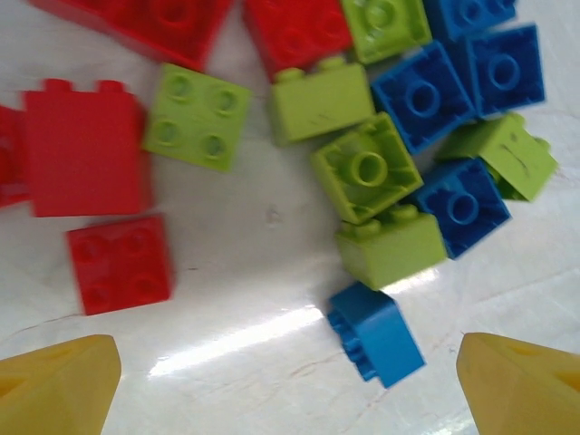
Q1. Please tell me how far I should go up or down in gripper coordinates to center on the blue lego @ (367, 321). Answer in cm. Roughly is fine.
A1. The TCP, moving up or down in the tool frame to center on the blue lego @ (367, 321), needs to go 2 cm down.

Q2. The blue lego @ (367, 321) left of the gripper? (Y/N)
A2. N.

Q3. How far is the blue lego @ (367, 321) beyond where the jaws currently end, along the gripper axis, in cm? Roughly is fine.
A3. The along-axis distance from the fingertips to the blue lego @ (367, 321) works out to 4 cm.

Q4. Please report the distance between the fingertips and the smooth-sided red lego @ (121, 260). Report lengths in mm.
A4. The smooth-sided red lego @ (121, 260) lies roughly 71 mm from the fingertips.

